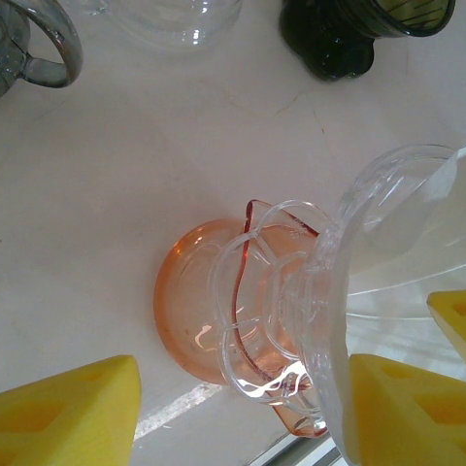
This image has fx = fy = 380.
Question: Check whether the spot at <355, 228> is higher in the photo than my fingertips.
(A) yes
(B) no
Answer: (A)

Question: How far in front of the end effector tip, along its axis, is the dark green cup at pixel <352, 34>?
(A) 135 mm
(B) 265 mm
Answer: (B)

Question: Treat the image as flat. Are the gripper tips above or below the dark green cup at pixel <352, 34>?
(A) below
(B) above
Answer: (A)

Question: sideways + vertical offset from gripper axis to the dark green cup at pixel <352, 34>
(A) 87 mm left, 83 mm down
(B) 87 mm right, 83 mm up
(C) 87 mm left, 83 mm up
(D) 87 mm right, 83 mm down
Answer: (B)

